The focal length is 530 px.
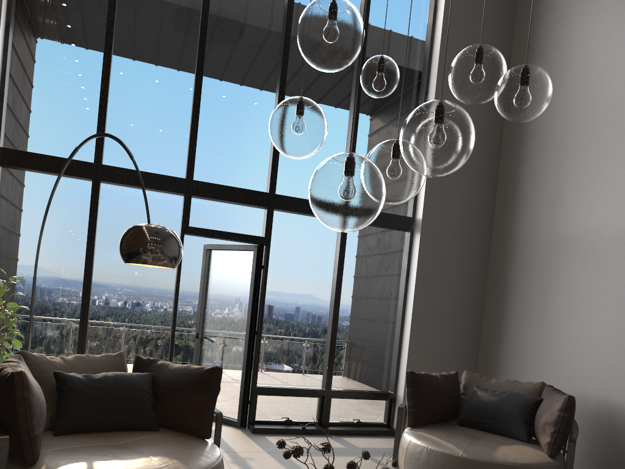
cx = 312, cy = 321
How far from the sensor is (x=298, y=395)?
19.3 feet

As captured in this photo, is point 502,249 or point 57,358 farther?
point 502,249

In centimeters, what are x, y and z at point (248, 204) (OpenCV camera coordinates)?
(-67, -121, 557)

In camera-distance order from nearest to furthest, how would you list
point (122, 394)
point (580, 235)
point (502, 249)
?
point (122, 394)
point (580, 235)
point (502, 249)

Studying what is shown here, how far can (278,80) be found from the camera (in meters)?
5.66

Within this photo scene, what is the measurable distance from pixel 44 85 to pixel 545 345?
17.9 feet

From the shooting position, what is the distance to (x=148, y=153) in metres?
5.30

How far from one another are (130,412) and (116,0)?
3.96 metres

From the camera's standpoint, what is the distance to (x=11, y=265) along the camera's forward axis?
4965 mm

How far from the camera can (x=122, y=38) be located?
17.0 feet

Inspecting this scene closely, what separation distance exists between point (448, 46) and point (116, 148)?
12.5 ft

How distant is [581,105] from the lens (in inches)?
205

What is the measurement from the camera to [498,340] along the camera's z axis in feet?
19.9

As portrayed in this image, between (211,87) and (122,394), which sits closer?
(122,394)

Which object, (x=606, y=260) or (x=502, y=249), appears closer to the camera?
(x=606, y=260)

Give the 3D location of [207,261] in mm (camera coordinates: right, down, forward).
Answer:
(-1214, -690, 6160)

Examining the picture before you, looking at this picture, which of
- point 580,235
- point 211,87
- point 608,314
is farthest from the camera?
point 211,87

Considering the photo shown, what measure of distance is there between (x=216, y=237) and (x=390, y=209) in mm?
2071

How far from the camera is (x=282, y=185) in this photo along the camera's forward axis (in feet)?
18.9

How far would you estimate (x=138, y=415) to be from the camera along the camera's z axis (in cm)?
359

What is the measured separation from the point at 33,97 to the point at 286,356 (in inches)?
137

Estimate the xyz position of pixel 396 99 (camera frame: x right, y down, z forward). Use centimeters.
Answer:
(96, -255, 614)

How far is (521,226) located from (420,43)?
8.01ft
